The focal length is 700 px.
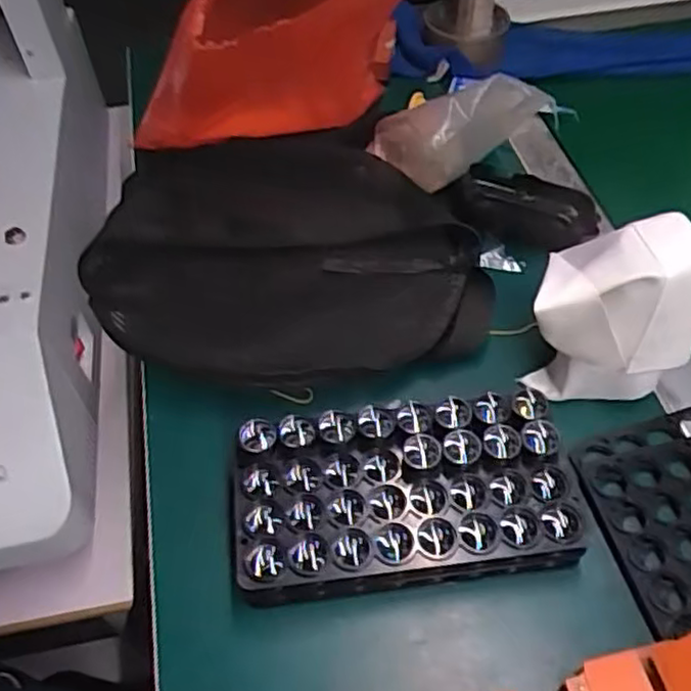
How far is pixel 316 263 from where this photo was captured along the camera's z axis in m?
0.513

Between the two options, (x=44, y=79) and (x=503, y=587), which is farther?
(x=44, y=79)

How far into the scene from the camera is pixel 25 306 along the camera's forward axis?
1.861ft

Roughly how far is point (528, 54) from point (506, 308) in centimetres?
32.3

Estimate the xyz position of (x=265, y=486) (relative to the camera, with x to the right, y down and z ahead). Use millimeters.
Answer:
(-47, 82, 407)

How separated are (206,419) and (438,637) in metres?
0.202

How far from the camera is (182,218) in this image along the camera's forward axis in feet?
1.805

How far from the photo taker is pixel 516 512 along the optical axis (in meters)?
0.395

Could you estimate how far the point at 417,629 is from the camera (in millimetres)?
393

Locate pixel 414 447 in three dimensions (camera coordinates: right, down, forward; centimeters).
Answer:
(4.0, 5.9, 40.6)

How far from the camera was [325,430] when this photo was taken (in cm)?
41.1

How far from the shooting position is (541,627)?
0.392 meters

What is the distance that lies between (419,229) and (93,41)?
23.54 inches

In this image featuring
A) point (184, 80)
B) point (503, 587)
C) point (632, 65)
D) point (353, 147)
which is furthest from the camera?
point (632, 65)

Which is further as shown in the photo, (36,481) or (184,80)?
(36,481)

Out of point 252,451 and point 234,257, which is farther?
point 234,257

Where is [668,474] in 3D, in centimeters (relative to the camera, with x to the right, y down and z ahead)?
(20.2, 8.1, 43.6)

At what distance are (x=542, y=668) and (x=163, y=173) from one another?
46.5 centimetres

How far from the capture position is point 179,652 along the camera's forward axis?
0.393 metres

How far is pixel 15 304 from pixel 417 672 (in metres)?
0.419

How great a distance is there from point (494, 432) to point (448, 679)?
136mm

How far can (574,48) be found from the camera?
0.720 m

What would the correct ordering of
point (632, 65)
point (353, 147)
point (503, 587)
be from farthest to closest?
point (632, 65) → point (353, 147) → point (503, 587)
